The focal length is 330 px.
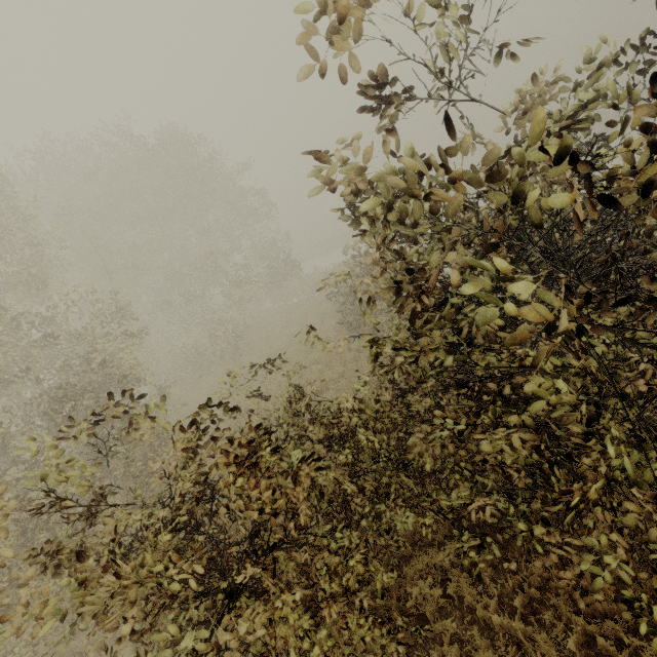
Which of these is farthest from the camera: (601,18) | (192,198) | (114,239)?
(601,18)

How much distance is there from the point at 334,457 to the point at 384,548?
2.33 metres

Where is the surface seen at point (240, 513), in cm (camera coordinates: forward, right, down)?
(290, -78, 164)

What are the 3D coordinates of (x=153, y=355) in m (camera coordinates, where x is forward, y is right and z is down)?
(17.52, -9.33, 1.45)

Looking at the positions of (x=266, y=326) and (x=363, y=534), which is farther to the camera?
(x=266, y=326)

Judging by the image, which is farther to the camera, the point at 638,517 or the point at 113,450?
the point at 113,450

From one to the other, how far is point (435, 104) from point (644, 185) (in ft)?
4.93

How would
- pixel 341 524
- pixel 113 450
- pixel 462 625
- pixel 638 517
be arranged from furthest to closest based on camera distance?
pixel 113 450 → pixel 462 625 → pixel 341 524 → pixel 638 517

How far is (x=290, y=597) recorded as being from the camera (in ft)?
8.84

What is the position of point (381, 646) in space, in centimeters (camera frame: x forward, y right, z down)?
(300, 48, 290)

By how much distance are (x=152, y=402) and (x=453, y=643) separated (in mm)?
5969

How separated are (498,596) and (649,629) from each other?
271 cm

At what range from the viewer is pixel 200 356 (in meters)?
20.7

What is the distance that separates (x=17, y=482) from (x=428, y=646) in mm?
9332

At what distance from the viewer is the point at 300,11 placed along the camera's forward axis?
2240 mm

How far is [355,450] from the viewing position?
5004 mm

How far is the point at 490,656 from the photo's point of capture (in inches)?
175

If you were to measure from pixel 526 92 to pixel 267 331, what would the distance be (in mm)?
20476

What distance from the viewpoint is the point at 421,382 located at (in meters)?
3.75

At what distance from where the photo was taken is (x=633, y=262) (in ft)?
12.6

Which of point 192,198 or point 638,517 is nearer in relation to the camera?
point 638,517

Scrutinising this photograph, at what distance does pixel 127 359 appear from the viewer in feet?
33.5

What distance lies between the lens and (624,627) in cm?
451
